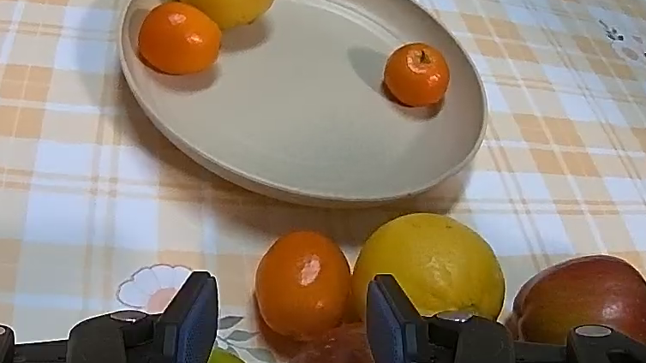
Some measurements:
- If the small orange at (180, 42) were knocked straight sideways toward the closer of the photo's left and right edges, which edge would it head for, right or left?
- left
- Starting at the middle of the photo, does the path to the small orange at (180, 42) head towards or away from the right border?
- away from
